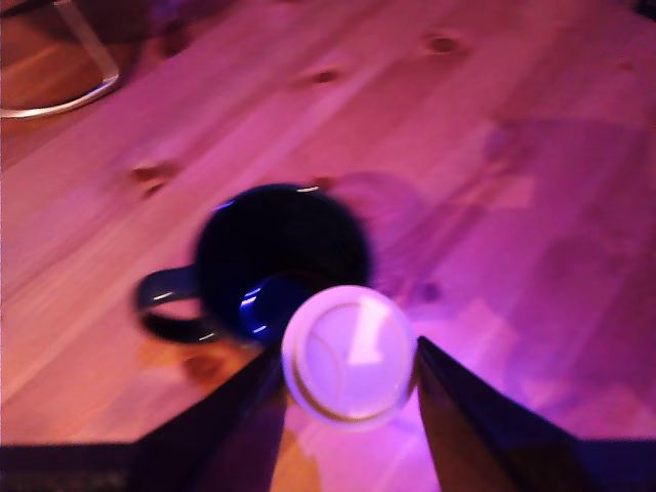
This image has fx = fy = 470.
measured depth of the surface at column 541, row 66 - 39.3 cm
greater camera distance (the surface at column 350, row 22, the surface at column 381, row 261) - the surface at column 350, row 22
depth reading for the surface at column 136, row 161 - 34.3 cm
